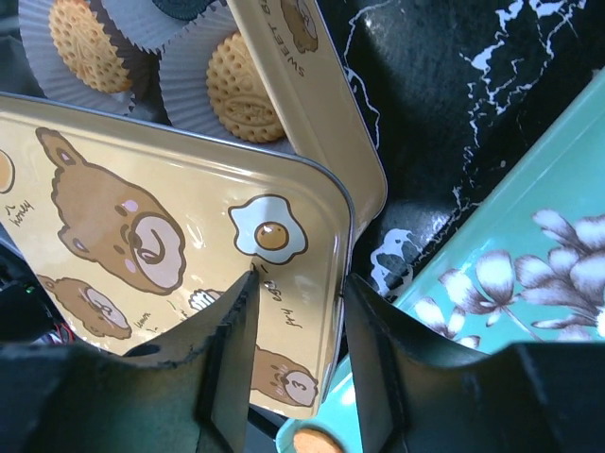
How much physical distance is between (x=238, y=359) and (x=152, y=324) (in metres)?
0.128

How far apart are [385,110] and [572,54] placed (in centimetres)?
6.6

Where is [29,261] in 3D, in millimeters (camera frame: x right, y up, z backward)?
(-159, -18, -210)

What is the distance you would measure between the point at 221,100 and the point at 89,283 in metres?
0.126

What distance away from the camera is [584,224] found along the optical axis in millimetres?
138

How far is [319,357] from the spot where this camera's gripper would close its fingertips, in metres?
0.042

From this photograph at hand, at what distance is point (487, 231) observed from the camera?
0.510ft

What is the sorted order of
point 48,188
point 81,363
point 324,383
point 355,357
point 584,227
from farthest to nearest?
1. point 324,383
2. point 48,188
3. point 584,227
4. point 355,357
5. point 81,363

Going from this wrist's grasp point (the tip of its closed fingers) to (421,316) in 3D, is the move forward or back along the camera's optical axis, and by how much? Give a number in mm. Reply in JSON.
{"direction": "forward", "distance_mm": 41}

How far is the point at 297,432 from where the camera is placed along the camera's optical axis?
0.926 ft

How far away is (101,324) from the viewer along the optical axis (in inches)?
9.03

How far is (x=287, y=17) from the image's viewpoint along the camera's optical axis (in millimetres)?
121

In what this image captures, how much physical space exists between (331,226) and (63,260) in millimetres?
157

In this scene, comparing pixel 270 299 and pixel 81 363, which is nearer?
pixel 81 363

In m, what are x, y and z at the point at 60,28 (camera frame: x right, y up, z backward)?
(-0.123, 0.101, -0.183)

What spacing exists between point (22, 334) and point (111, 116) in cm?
34.1

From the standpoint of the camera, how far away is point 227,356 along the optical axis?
0.085 metres

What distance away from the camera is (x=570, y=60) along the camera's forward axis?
0.403ft

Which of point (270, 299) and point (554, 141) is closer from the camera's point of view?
point (554, 141)

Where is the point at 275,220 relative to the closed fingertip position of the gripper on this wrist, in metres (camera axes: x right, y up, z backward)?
(-0.009, 0.023, 0.023)

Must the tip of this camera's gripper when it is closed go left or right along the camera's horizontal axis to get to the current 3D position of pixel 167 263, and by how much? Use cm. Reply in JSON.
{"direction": "left", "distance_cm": 6.0}

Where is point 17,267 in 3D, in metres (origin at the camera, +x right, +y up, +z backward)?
(-0.309, -0.040, -0.392)

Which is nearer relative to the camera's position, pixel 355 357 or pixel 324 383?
pixel 355 357

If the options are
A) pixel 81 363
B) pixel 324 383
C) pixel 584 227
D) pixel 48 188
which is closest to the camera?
pixel 81 363

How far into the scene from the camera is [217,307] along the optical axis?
0.103 m

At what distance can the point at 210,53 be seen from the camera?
0.156 m
